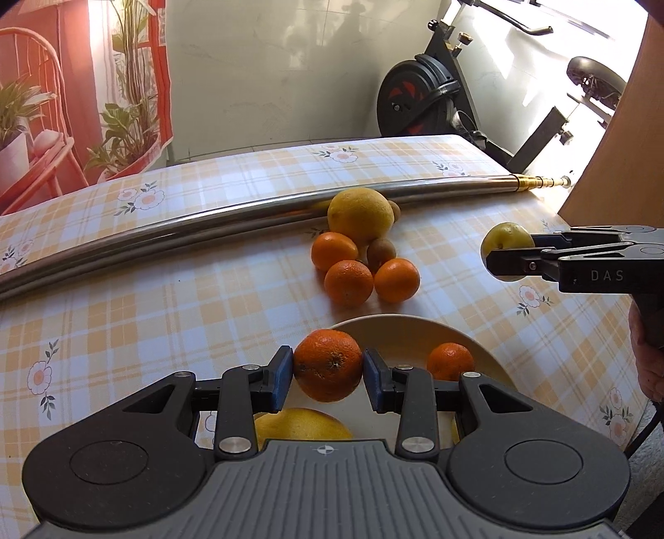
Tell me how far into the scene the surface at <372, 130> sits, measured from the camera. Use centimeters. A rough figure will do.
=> It's 153 centimeters away.
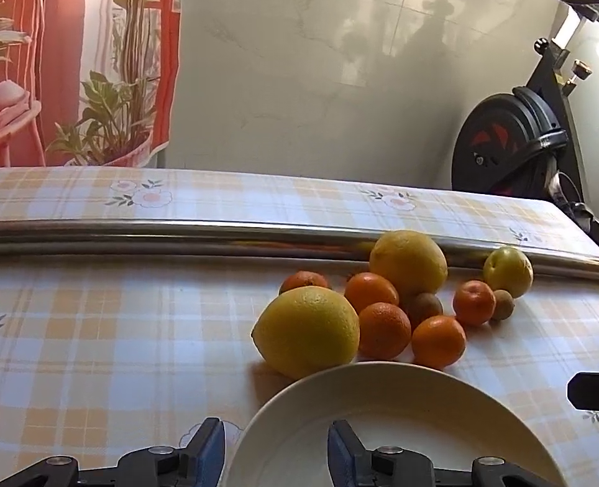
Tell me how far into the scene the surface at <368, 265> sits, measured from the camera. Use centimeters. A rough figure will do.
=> It's 39 centimeters away.
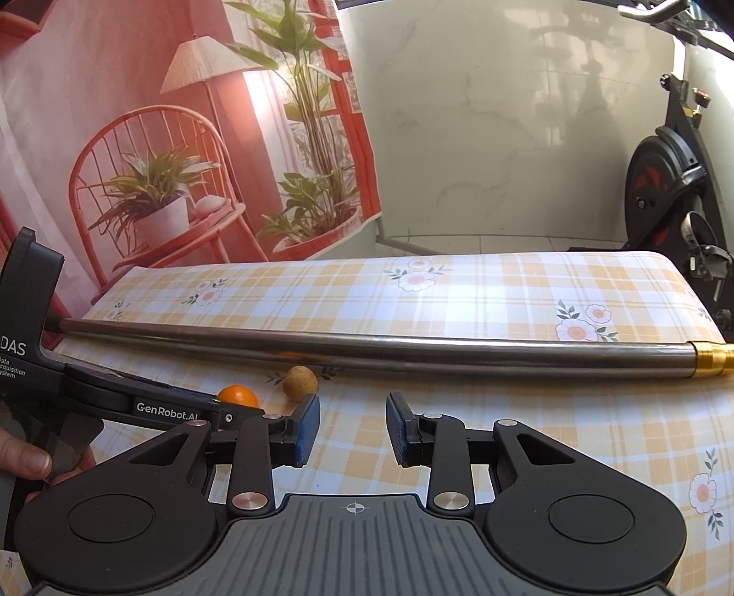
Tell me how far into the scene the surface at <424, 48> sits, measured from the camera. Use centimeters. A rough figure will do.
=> It's 87 centimeters away.
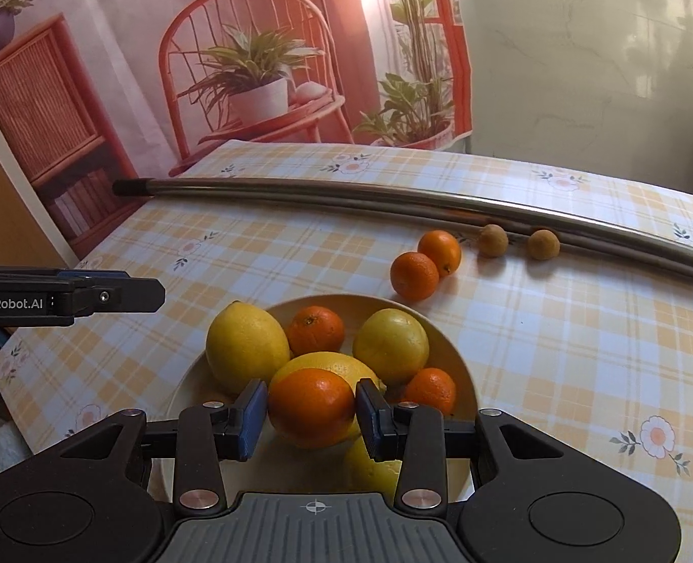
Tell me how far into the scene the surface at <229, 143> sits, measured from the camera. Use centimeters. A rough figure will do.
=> It's 67 centimeters away.
